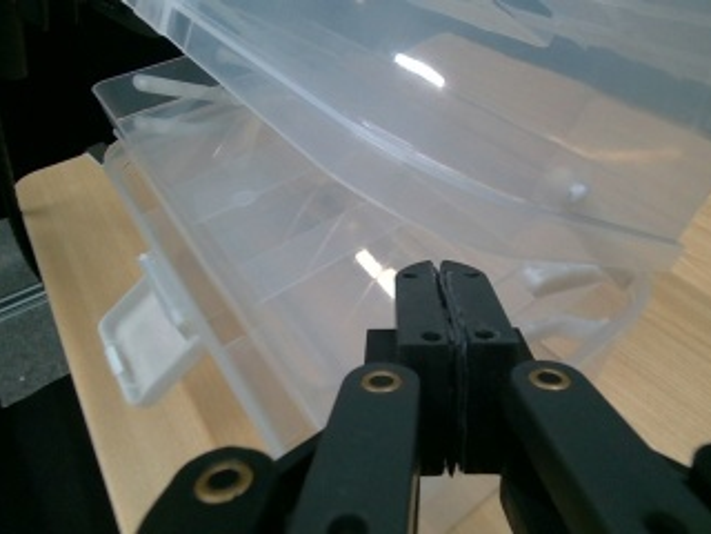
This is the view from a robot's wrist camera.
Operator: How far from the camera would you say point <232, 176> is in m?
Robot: Approximately 0.341 meters.
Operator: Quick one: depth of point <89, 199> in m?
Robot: Approximately 0.499 meters.
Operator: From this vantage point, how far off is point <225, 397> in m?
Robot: Approximately 0.316 meters.
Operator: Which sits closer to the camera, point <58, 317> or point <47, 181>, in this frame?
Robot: Point <58, 317>.
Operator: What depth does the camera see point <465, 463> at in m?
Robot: Approximately 0.080 meters.
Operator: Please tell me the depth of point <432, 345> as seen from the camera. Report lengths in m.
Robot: Approximately 0.078 meters.
